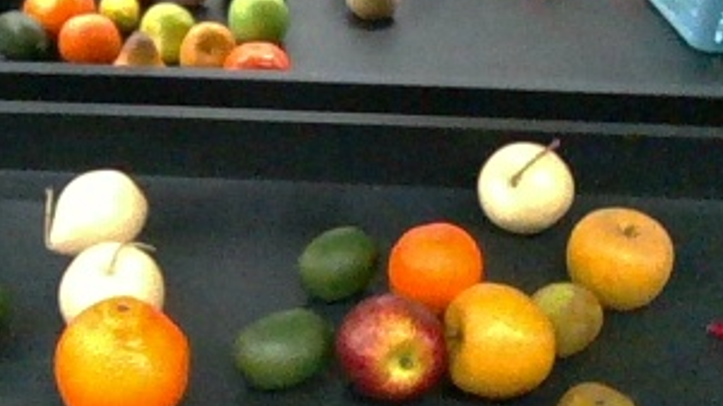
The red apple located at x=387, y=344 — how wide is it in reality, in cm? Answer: ~8.2 cm
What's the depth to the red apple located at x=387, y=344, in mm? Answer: ~700 mm
